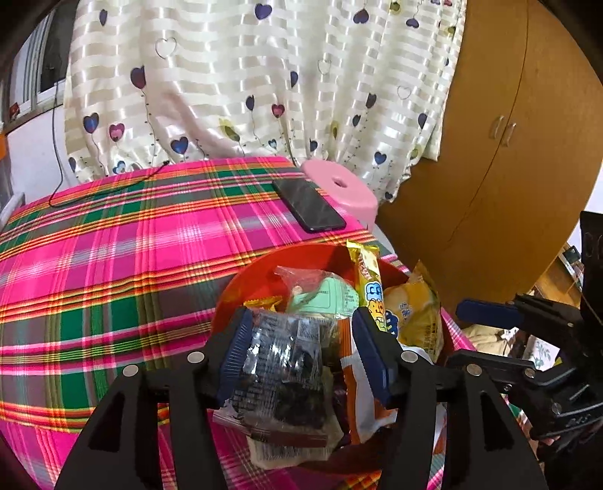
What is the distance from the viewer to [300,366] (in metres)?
0.119

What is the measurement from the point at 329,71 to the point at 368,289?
0.630 meters

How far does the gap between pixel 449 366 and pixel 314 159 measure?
0.715 meters

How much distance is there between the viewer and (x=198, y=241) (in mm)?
282

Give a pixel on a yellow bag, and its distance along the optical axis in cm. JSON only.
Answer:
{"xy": [414, 313], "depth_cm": 18.3}

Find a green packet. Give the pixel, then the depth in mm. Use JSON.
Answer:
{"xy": [327, 298], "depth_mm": 173}

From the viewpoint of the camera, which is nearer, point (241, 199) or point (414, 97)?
point (241, 199)

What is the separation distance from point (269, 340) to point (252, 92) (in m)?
0.597

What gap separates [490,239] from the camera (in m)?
0.641

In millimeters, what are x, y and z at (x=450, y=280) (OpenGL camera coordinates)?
(637, -119, -827)

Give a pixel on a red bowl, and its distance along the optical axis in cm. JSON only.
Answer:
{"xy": [264, 259], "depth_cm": 21.0}

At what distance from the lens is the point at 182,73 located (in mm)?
330

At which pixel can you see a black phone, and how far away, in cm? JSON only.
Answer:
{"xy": [309, 205], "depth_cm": 38.7}

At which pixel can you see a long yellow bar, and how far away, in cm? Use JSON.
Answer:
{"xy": [371, 287], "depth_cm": 18.8}

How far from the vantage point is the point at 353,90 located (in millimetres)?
561

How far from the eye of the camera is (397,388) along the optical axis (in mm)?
64

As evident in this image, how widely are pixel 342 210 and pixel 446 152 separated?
2.153 ft

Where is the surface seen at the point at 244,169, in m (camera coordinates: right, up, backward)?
(-0.119, 0.180, -0.469)

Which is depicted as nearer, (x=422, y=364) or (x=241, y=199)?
(x=422, y=364)

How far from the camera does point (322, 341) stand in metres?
0.132

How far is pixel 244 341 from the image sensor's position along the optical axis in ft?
0.332

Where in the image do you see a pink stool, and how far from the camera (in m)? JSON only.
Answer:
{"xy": [343, 186], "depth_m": 0.657}

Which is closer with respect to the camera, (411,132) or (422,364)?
(422,364)
